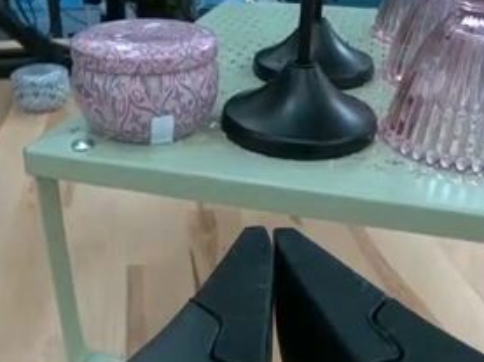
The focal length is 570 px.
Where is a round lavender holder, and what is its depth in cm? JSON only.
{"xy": [144, 60], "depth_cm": 21.6}
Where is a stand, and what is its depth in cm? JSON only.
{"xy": [294, 119], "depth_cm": 22.9}
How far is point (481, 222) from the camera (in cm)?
19.4
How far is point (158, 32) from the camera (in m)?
0.239
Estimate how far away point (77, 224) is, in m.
0.430
